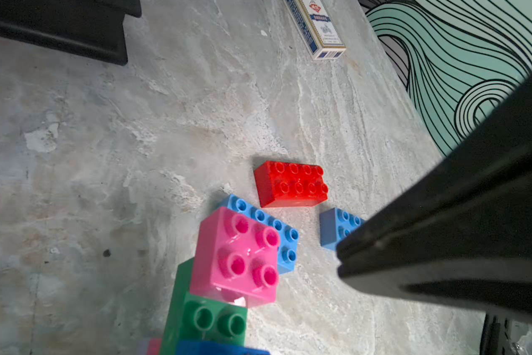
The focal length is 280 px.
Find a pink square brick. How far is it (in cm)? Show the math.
Location: (236, 275)
Opposite edges: (196, 250), (276, 264)
Apparent size = sqrt((276 - 196)**2 + (264 - 250)**2) = 81 px
Real size ~ 3.2 cm
Depth = focal length * real size / apparent size = 280 * 3.2 / 81 = 11.1 cm
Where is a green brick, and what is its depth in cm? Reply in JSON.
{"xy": [199, 317], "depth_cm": 10.5}
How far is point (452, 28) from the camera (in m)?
0.496
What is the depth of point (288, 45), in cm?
32.8
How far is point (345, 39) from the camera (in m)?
0.420
